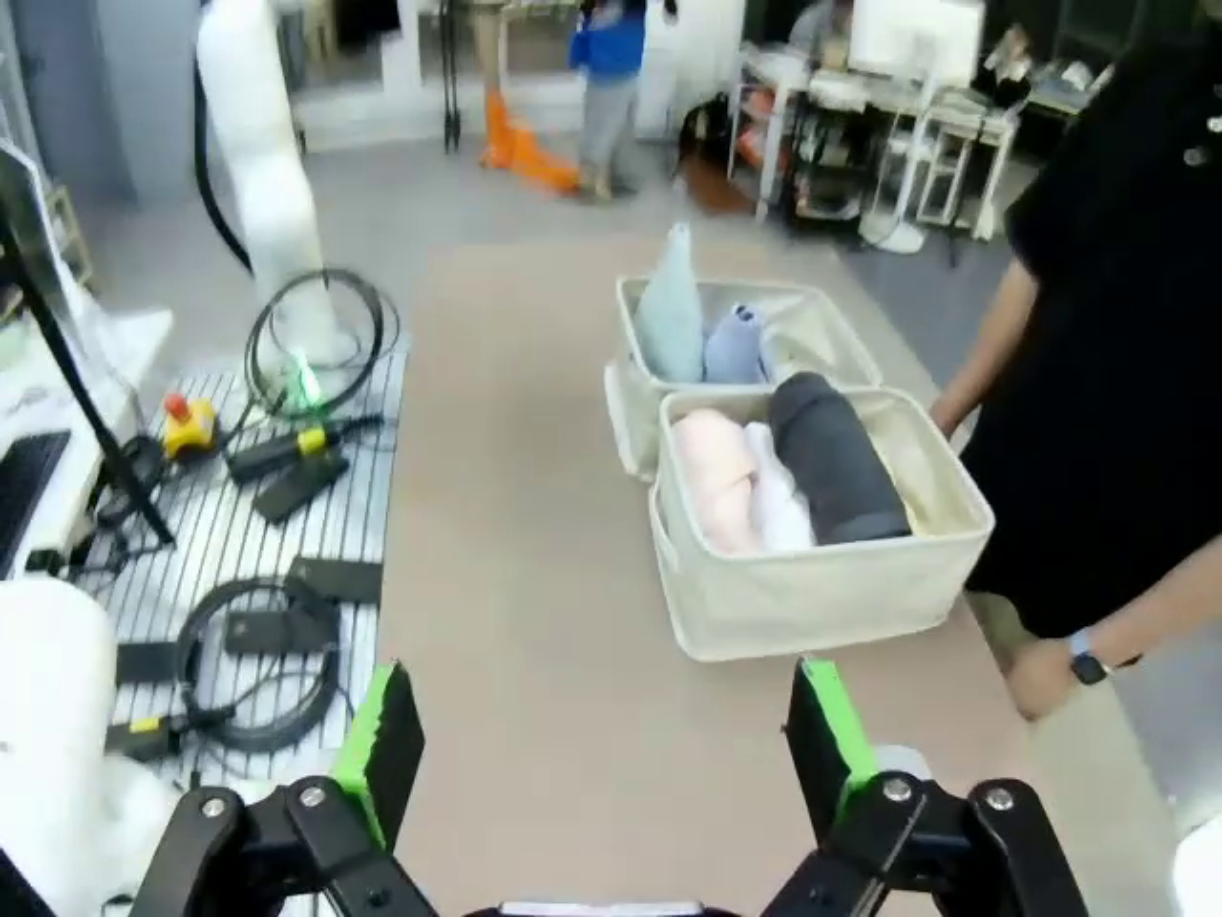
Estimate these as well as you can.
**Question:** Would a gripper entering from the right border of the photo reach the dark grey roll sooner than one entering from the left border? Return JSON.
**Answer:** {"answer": "yes"}

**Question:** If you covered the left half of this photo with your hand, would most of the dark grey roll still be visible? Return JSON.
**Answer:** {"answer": "yes"}

